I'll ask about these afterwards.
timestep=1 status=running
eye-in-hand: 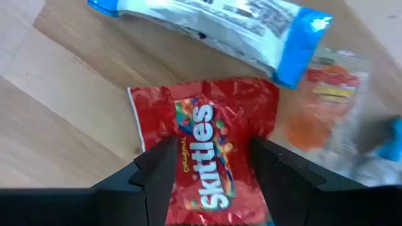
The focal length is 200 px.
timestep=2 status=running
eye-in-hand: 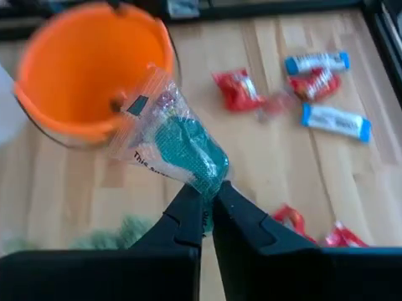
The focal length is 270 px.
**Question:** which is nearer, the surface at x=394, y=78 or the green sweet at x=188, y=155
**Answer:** The nearer one is the green sweet at x=188, y=155.

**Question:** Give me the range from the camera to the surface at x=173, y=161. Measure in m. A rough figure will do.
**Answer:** Somewhere near 0.10 m.

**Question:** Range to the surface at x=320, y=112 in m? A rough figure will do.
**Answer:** Somewhere near 0.39 m.

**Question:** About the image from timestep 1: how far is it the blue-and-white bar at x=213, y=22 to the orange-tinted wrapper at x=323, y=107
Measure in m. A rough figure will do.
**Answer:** The distance is about 0.07 m.

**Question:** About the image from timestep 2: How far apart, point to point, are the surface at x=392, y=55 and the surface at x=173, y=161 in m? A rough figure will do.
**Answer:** Close to 0.47 m.

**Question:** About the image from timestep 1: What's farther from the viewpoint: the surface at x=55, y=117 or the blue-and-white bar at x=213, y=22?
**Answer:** The surface at x=55, y=117 is further away.

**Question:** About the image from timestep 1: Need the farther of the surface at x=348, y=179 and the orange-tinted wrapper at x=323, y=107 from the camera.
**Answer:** The orange-tinted wrapper at x=323, y=107, by depth.

